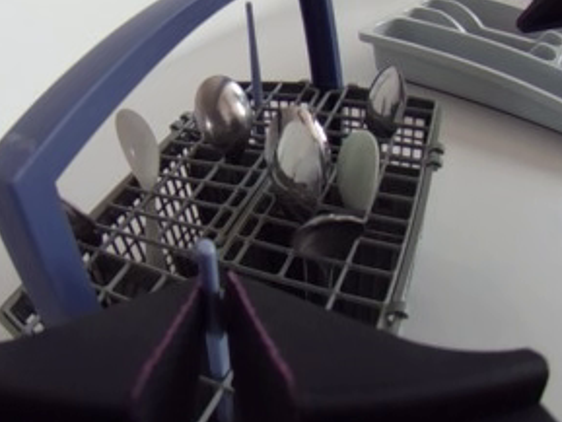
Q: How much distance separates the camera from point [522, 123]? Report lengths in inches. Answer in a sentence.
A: The z-distance from the camera to point [522, 123] is 16.9 in.
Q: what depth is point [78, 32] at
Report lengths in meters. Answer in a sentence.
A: The distance between the lens and point [78, 32] is 0.535 m.
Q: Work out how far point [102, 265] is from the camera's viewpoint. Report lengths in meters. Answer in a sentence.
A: Point [102, 265] lies at roughly 0.176 m from the camera.
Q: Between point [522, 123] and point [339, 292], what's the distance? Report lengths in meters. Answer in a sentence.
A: The direct distance between point [522, 123] and point [339, 292] works out to 0.389 m.
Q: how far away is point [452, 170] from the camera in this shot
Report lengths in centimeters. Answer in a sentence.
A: The distance from the camera to point [452, 170] is 38.5 cm.
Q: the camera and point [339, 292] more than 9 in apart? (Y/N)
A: N.
